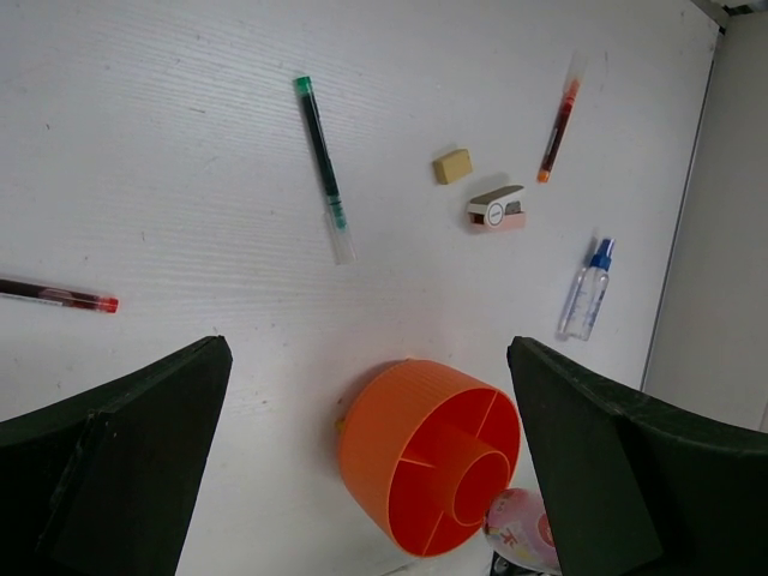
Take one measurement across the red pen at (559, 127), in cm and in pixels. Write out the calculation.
Actual size ≈ 14.6 cm
Opposite edges: (544, 182), (581, 54)
Size in pixels = √((581 - 544)² + (182 - 54)²) = 133 px
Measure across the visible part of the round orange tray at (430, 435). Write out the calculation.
Actual size ≈ 13.4 cm
Opposite edges: (376, 524), (475, 379)
Size in pixels = √((475 - 376)² + (524 - 379)²) = 176 px
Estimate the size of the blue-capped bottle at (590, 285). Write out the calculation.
Actual size ≈ 13.2 cm
Opposite edges: (572, 336), (607, 238)
Size in pixels = √((607 - 572)² + (336 - 238)²) = 104 px
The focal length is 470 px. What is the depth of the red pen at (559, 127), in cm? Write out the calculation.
Distance = focal length × actual size / size in pixels = 470 × 14.6 / 133 = 51.6 cm
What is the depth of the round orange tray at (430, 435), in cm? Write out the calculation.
Distance = focal length × actual size / size in pixels = 470 × 13.4 / 176 = 35.8 cm
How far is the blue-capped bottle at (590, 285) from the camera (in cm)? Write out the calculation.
Distance = focal length × actual size / size in pixels = 470 × 13.2 / 104 = 59.7 cm
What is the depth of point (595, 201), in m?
0.576
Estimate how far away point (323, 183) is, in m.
0.360
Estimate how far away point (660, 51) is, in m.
0.592
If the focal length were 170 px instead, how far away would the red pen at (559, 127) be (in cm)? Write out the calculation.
Distance = focal length × actual size / size in pixels = 170 × 14.6 / 133 = 18.7 cm
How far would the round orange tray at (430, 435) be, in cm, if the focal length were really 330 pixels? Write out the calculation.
Distance = focal length × actual size / size in pixels = 330 × 13.4 / 176 = 25.1 cm
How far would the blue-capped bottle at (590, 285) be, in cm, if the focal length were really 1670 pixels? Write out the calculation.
Distance = focal length × actual size / size in pixels = 1670 × 13.2 / 104 = 212.0 cm
